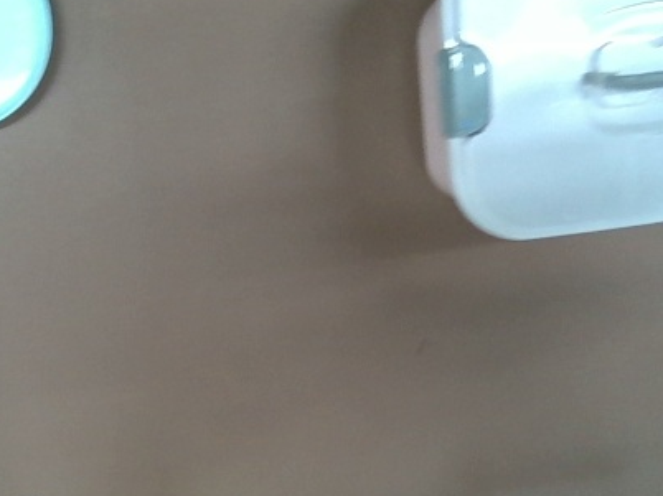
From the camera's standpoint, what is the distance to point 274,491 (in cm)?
68.2

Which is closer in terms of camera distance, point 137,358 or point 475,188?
point 475,188

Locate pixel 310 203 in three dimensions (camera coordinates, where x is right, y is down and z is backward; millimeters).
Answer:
(-22, -43, -642)

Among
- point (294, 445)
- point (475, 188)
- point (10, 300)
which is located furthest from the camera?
point (294, 445)

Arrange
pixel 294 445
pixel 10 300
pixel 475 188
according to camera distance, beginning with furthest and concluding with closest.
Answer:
pixel 294 445 > pixel 10 300 > pixel 475 188

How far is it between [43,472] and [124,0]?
18.72 inches

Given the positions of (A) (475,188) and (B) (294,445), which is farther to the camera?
(B) (294,445)

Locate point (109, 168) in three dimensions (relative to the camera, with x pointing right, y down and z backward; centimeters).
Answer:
(-21.2, -7.5, -60.0)

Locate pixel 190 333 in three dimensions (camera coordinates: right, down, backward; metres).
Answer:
(-0.144, 0.087, -0.638)

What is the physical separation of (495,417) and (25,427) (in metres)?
0.506

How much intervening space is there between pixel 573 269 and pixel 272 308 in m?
0.324

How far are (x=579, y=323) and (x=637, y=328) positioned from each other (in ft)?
0.228

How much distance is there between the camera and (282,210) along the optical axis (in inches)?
25.10

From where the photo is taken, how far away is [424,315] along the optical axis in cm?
68.2

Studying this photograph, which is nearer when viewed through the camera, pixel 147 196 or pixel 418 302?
pixel 147 196

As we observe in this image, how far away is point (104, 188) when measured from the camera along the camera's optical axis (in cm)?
60.2

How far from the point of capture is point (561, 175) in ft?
1.706

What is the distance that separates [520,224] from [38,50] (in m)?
0.440

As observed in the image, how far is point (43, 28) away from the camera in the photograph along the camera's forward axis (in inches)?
22.00

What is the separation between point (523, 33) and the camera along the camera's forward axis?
0.498 m

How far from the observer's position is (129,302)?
62.1cm

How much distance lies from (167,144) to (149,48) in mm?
87

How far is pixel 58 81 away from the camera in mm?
581
